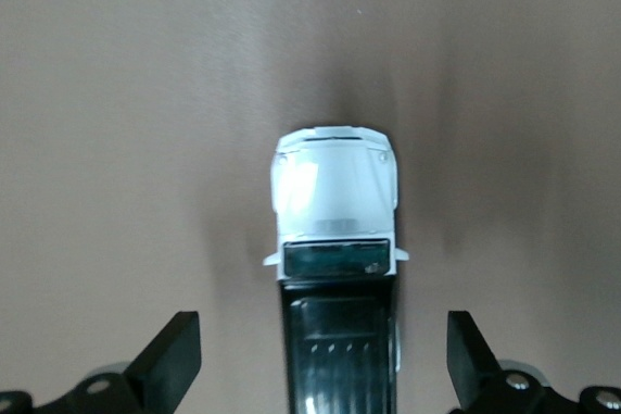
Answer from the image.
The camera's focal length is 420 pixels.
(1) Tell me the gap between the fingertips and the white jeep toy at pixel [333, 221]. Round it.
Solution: Roughly 4cm.
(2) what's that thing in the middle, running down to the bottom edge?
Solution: it's a toy vehicle with a white hood and a black roof, seen from above.
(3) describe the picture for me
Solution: it's a top-down view of a white and black toy car on a plain greyish-brown surface, with a black gripper finger on either side of it near the bottom.
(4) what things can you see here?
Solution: a white and black toy car and two black gripper fingers over a plain greyish-brown surface.
